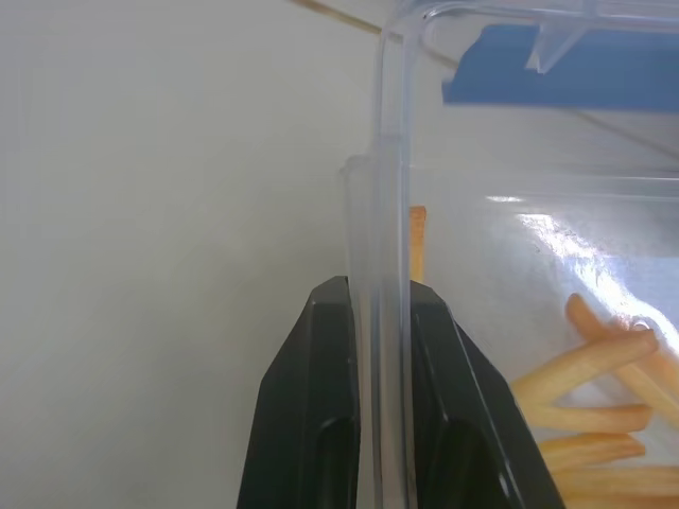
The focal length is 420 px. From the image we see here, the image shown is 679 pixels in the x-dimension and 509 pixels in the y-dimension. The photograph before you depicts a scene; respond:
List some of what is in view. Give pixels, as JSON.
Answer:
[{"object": "food container", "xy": [508, 319]}]

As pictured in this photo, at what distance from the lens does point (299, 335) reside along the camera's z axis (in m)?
0.07

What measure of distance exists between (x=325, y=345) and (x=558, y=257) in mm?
111

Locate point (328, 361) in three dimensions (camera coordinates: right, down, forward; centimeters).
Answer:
(-0.2, 1.6, 6.5)

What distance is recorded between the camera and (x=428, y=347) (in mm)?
69

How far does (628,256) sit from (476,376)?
119mm

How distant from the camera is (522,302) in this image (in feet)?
0.45

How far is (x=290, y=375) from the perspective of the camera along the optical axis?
2.60 inches

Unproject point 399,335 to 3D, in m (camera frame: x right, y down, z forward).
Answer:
(0.012, 0.016, 0.083)

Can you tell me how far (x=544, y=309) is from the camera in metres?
0.14

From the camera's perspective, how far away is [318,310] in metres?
0.07

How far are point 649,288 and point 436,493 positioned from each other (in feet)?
0.42

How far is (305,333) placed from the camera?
0.236 ft

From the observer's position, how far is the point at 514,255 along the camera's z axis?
14.2cm
